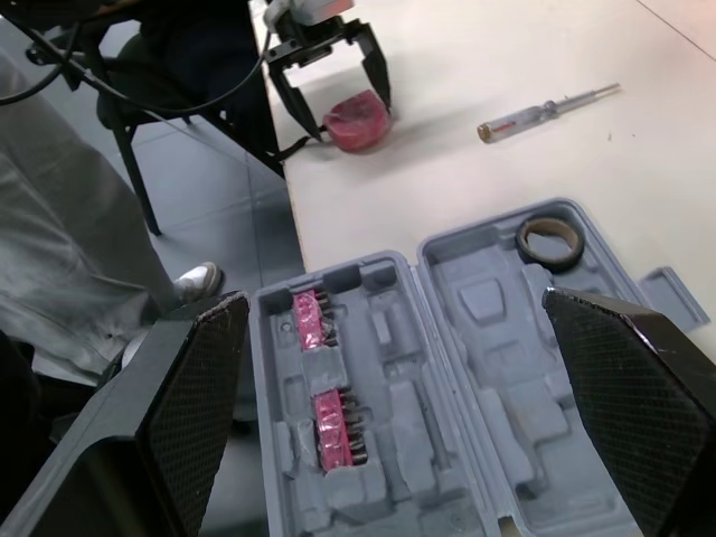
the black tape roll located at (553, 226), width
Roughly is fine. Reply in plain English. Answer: In reality, the black tape roll located at (553, 226) is 4 centimeters wide.
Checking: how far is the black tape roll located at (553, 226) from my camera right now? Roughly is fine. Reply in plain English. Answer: The camera is separated from the black tape roll located at (553, 226) by 32 centimeters.
